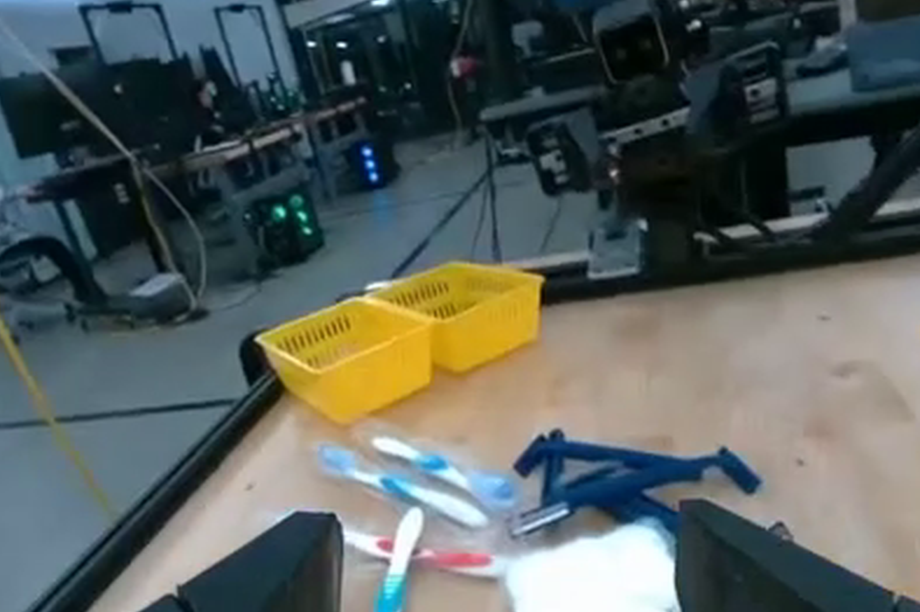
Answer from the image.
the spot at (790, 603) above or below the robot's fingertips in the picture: below
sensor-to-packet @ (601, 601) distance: 33.6 cm
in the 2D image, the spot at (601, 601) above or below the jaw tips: below
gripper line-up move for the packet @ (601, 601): right 6.3 cm; down 14.6 cm
